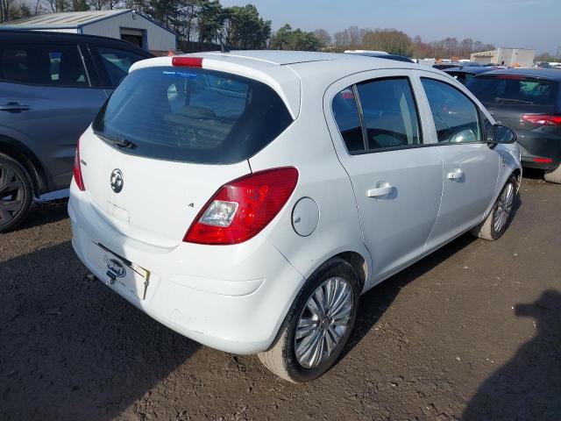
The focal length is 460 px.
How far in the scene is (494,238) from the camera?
466 cm

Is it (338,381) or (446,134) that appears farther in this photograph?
(446,134)

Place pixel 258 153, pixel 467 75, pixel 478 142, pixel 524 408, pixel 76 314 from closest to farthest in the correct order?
pixel 258 153 → pixel 524 408 → pixel 76 314 → pixel 478 142 → pixel 467 75

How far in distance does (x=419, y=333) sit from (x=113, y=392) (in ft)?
6.28

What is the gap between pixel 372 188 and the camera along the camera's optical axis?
8.38 ft

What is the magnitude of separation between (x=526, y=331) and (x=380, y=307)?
0.98 meters

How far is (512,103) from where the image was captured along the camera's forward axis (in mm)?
6703

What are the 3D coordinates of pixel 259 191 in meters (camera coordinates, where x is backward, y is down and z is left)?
(-2.04, -0.08, 0.09)

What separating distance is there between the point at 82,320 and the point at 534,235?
447cm

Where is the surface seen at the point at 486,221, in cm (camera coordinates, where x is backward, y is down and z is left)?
(-449, 11, -198)

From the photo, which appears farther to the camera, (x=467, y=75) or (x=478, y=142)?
(x=467, y=75)

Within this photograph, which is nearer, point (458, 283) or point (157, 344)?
point (157, 344)

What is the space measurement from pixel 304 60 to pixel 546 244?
3532 millimetres

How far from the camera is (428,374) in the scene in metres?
2.70

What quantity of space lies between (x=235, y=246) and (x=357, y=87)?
1243 millimetres

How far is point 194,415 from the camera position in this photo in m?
2.30

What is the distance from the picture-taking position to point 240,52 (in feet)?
9.64

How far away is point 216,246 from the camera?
2.04 m

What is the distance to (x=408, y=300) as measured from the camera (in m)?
3.48

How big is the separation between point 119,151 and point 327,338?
4.94 feet

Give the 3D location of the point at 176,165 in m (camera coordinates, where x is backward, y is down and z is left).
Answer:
(-2.15, -0.21, 0.48)

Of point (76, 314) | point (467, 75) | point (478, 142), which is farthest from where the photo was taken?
point (467, 75)

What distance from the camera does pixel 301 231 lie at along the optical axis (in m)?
2.16
